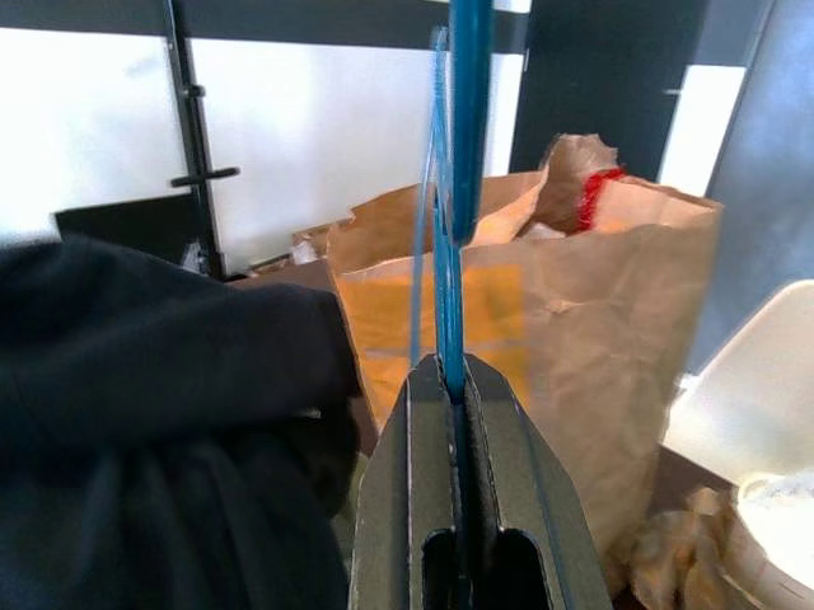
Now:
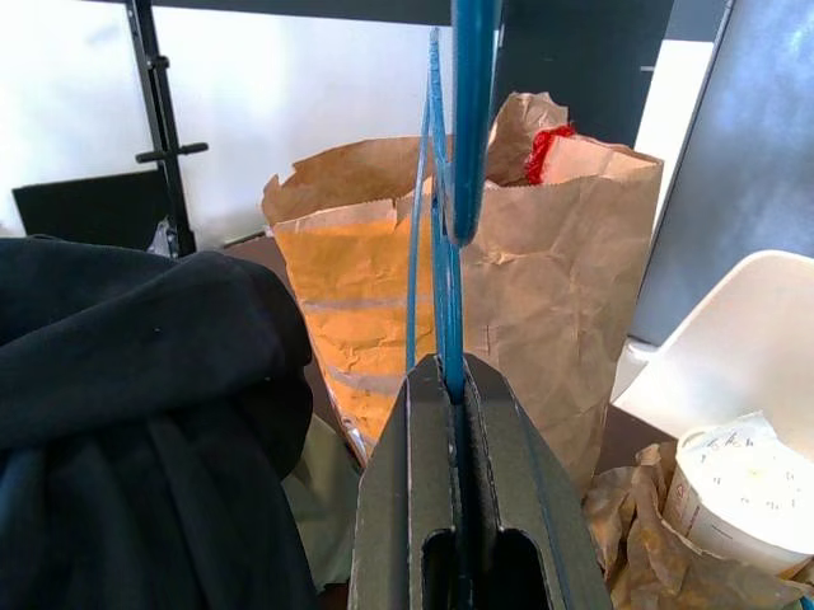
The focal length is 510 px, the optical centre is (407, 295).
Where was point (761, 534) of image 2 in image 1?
out of view
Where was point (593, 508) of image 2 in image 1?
[644, 555]
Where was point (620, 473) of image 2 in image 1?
[671, 518]
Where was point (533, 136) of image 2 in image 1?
[584, 178]
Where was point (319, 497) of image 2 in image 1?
hidden
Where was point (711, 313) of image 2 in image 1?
[749, 343]
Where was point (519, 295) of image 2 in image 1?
[579, 343]
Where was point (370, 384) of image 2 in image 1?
hidden
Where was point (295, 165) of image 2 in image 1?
[353, 210]
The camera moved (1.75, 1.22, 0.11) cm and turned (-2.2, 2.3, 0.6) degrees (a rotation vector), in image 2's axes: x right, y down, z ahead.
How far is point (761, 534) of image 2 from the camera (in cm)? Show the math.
In image 1: out of view, so can't triangulate
Depth by eye ≈ 25.2 cm
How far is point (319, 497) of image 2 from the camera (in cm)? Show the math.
In image 1: hidden, so can't triangulate
Depth by eye ≈ 34.9 cm
